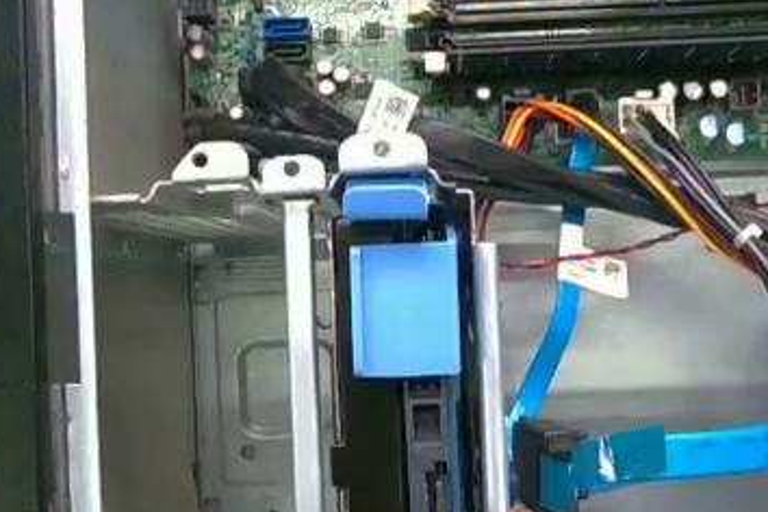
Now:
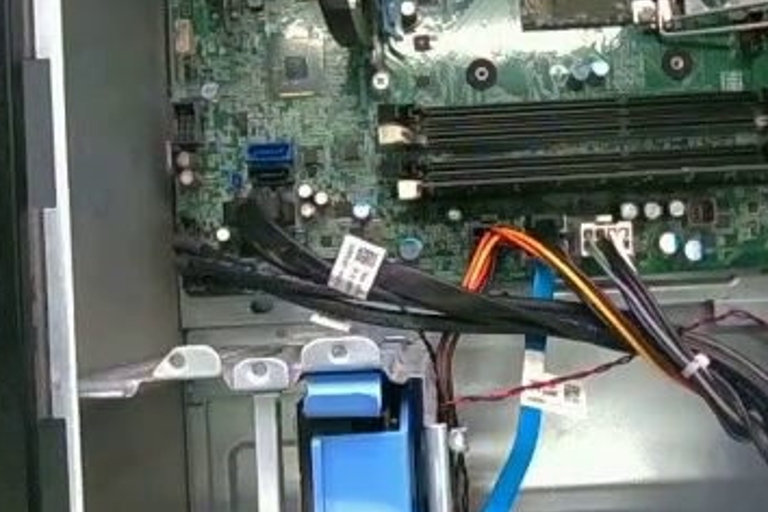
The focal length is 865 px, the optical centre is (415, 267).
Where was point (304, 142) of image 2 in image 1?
[323, 18]
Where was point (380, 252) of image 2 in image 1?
[413, 101]
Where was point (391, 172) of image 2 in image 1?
[417, 45]
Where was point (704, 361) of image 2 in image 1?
[756, 231]
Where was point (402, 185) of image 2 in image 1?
[429, 58]
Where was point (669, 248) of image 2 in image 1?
[710, 132]
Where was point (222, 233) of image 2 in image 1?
[235, 111]
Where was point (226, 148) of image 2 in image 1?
[240, 26]
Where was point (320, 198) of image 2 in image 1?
[339, 74]
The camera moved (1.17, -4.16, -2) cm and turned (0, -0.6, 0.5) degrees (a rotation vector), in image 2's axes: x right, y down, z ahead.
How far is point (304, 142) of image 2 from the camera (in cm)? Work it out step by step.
Same point in image 1: (323, 18)
Lens distortion: small
With the camera's turn undone = (323, 18) rotated by (0, 0.6, -0.5) degrees = (330, 19)
Shift in y = 19 - 142 = -123 px
Pixels from centre = 19 - 267 = -248 px
Depth = (focal length × move down - pixels from centre × move ahead) / shift = (865 × (-4.16) - (-248) × (-2)) / (-123) = (-3598.4 - 496) / (-123) = -4094.4 / (-123) = 33.3 cm
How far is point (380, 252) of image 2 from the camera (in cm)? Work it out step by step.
Same point in image 1: (413, 101)
Lens distortion: small
With the camera's turn undone = (413, 101) rotated by (0, 0.6, -0.5) degrees = (421, 101)
Shift in y = 101 - 252 = -151 px
Pixels from centre = 101 - 267 = -166 px
Depth = (focal length × move down - pixels from centre × move ahead) / shift = (865 × (-4.16) - (-166) × (-2)) / (-151) = (-3598.4 - 332) / (-151) = -3930.4 / (-151) = 26.0 cm
